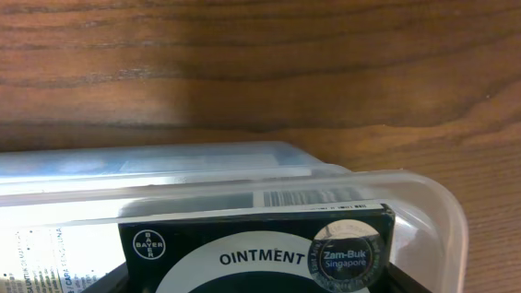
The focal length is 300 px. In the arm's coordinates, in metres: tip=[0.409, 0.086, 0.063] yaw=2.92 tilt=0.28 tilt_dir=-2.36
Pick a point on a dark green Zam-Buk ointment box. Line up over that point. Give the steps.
Dark green Zam-Buk ointment box: at (245, 258)
Going straight down, the gripper lands at: (259, 274)
Gap right in the picture ≈ -0.006 m
Gap up in the picture ≈ 0.019 m
Picture right, in the arm's axes = (cos(yaw), sin(yaw)) = (cos(2.92), sin(2.92)) = (-0.976, 0.220)
Picture up, in the arm's axes = (-sin(yaw), cos(yaw)) = (-0.220, -0.976)
Move = gap right × picture right + gap up × picture up = -0.006 × (-0.976, 0.220) + 0.019 × (-0.220, -0.976) = (0.002, -0.020) m
Goal = tip + move = (0.409, 0.086) + (0.002, -0.020) = (0.411, 0.066) m
Length of the move = √(0.002² + (-0.020)²) = 0.02010 m
Lined up before the move (within 0.02 m)? 0.02010 ≥ 0.02, so no
